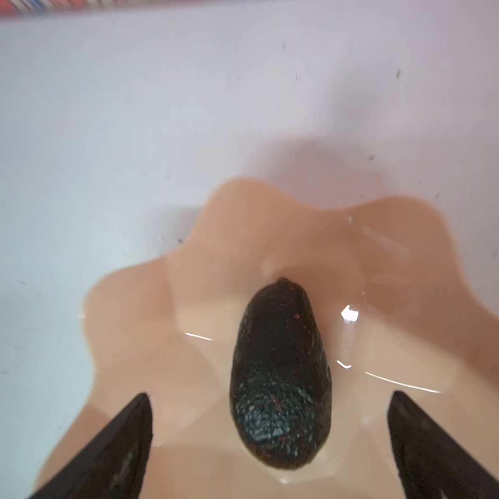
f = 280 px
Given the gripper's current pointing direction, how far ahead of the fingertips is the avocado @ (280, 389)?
34 mm

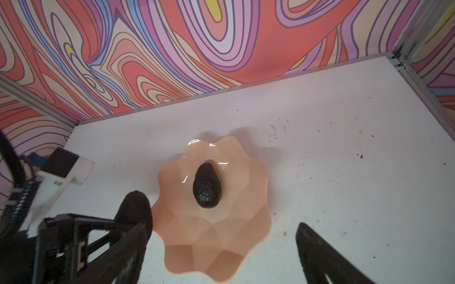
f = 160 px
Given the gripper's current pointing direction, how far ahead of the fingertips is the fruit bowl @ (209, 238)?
140 mm

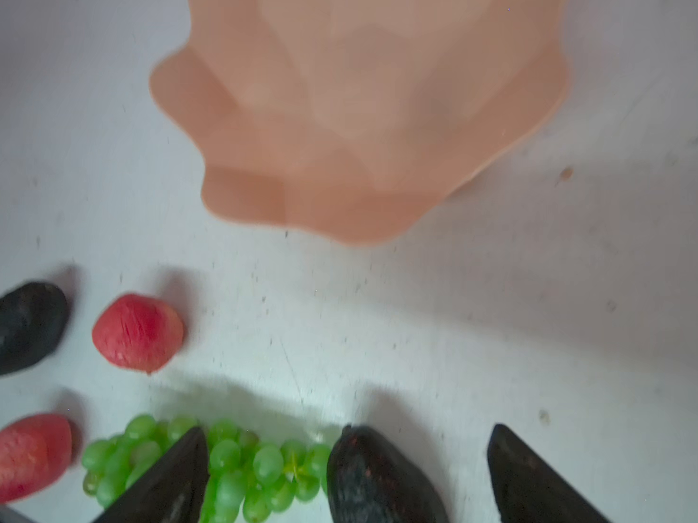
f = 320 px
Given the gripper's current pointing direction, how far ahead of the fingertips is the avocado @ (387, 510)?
27 mm

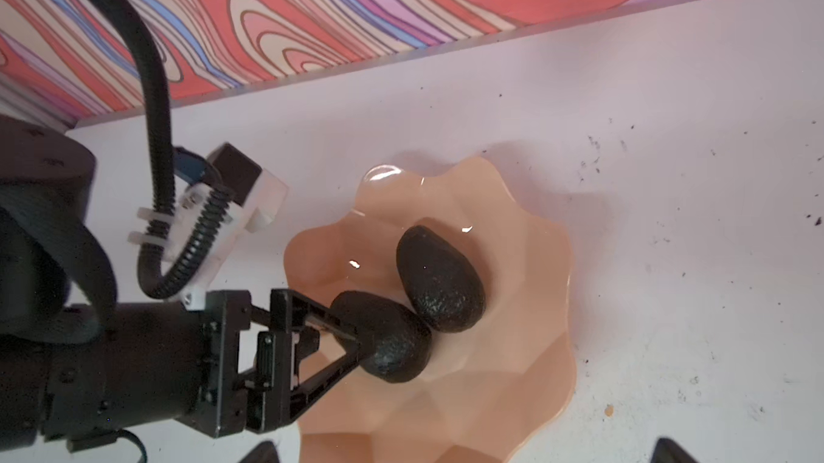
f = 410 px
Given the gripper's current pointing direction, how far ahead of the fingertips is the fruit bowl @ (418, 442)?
141 mm

